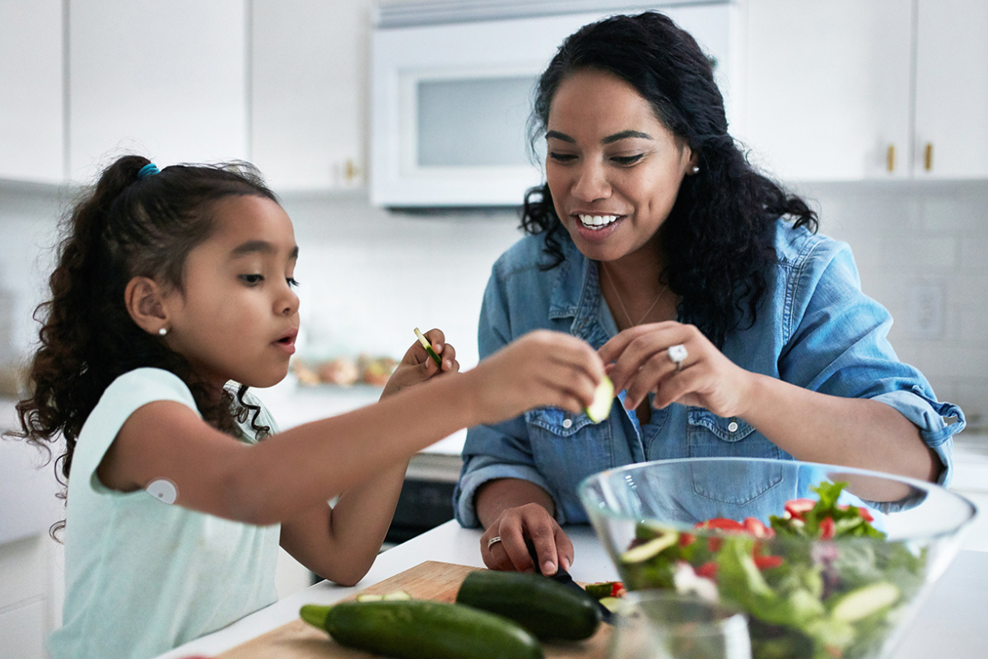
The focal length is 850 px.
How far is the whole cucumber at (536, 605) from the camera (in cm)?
80.0
